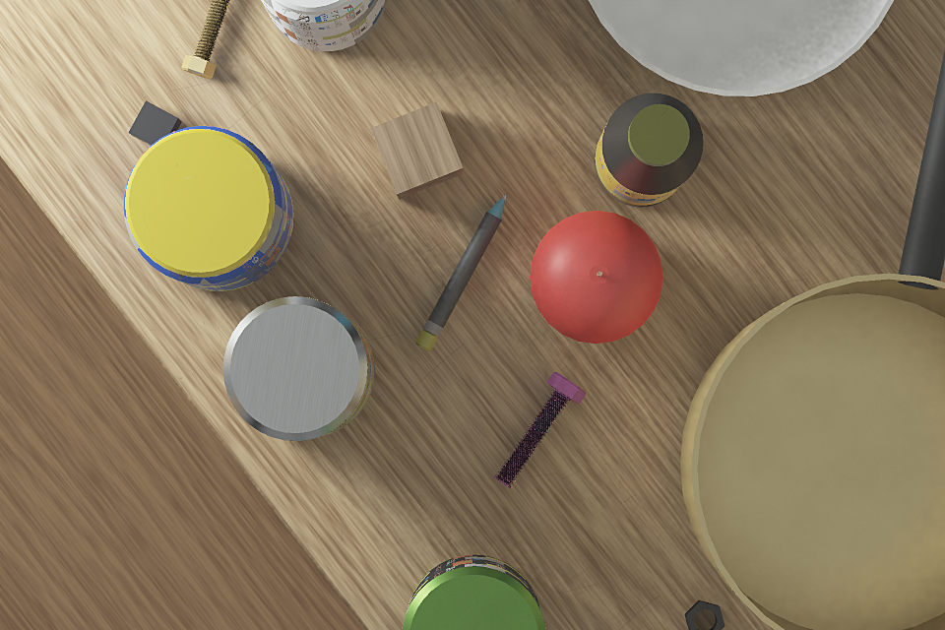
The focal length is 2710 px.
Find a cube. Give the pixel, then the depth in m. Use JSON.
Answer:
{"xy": [154, 124], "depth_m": 1.479}

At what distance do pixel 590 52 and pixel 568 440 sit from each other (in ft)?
0.70

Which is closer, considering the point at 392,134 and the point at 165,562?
the point at 392,134

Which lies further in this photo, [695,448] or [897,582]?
[897,582]

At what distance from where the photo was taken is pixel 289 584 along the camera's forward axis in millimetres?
2252

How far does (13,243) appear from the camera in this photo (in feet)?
7.42

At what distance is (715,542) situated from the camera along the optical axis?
148.8 centimetres

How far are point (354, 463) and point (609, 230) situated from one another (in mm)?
195

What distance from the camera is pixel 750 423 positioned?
149.0cm

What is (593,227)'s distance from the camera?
1439 millimetres

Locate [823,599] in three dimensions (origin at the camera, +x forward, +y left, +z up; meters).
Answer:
(1.487, -0.192, -0.156)

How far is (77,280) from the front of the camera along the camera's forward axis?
2.26 meters

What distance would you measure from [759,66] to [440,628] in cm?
35.6

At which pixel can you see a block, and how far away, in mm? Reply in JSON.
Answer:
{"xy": [417, 151], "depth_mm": 1460}

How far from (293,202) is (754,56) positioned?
26.5 cm

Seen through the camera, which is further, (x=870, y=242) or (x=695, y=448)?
(x=870, y=242)

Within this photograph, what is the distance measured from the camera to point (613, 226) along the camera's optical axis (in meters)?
1.44

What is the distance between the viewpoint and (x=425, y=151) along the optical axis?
146.0cm

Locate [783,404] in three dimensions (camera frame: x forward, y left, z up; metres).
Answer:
(1.490, -0.171, -0.049)
